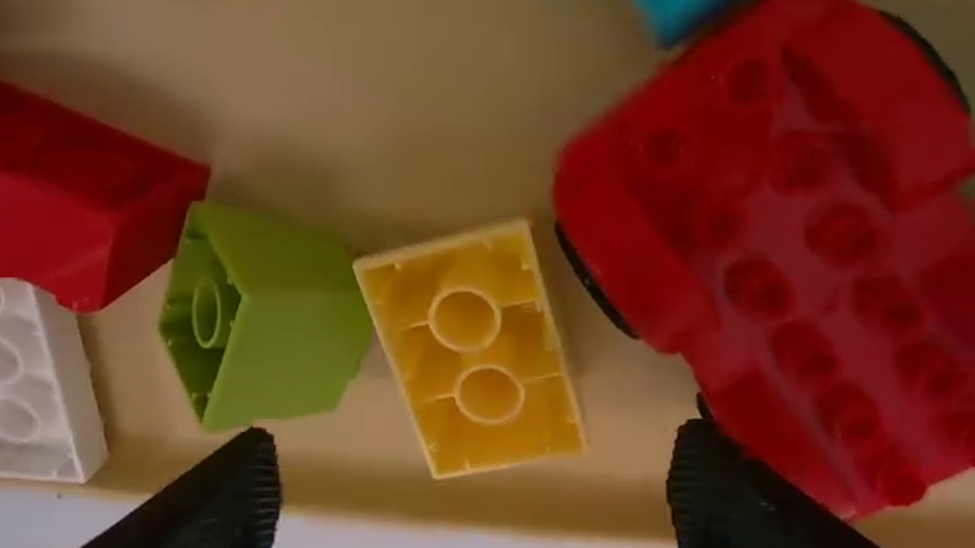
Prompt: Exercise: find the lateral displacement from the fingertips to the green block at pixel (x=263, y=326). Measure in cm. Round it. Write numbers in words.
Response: Left: four centimetres

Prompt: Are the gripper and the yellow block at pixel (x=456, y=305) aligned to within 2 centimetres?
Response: Yep

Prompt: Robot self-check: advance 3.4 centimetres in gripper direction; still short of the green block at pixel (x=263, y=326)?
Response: Nope

